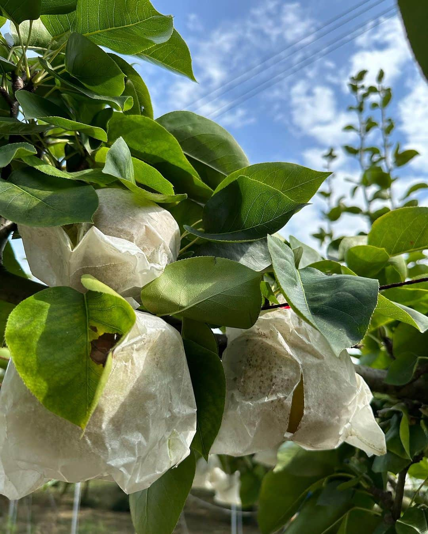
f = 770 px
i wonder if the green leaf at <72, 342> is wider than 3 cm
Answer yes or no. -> Yes
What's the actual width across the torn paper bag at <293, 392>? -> About 15.0 cm
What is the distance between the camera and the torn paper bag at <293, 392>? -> About 63.2 cm
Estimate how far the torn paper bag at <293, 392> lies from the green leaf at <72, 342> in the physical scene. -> About 20.3 cm
